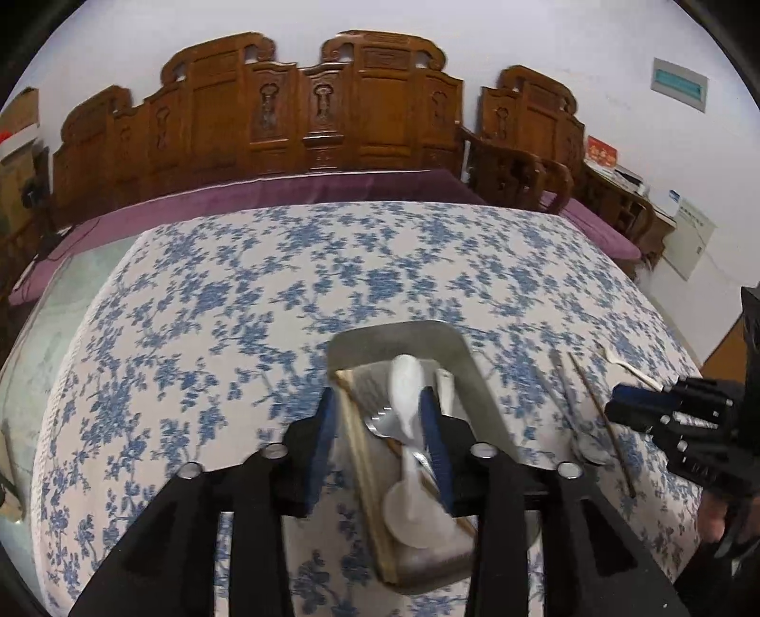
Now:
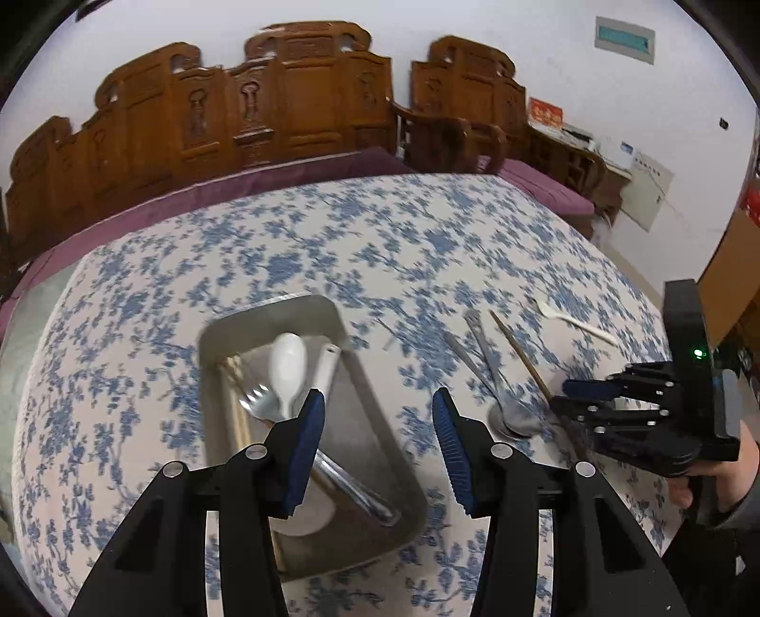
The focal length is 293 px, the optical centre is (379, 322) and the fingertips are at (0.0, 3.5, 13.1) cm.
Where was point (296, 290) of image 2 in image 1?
[401, 310]
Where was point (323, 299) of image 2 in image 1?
[447, 327]
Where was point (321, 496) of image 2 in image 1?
[441, 511]
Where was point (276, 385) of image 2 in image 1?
[396, 404]
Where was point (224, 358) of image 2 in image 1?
[335, 370]
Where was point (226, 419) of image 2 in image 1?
[340, 433]
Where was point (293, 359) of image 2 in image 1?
[409, 381]
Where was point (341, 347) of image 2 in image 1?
[453, 373]
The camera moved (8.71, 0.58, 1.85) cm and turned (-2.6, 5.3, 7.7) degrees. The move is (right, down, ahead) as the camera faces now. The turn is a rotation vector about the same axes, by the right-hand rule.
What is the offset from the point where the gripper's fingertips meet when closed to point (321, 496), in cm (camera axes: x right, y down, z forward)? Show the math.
Match in image 1: (441, 511)
Lens distortion: too large to triangulate
Estimated depth ≈ 17.5 cm
Right of the camera ≈ -4.0 cm
Down from the camera ≈ 12.1 cm
From the fingertips = (right, down, depth) - fingertips = (-4.0, 12.1, 17.5) - (0.0, 3.5, 13.1) = (-4.0, 8.6, 4.4) cm
Between the fingers? no
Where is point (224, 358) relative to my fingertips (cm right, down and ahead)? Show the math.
Match in image 1: (335, 370)
Lens distortion: too large to triangulate
Estimated depth ≈ 24.3 cm
Right of the camera ≈ -14.4 cm
Down from the camera ≈ 3.3 cm
From the fingertips = (right, down, depth) - fingertips = (-14.4, 3.3, 24.3) - (0.0, 3.5, 13.1) = (-14.4, -0.2, 11.2) cm
Between the fingers? no
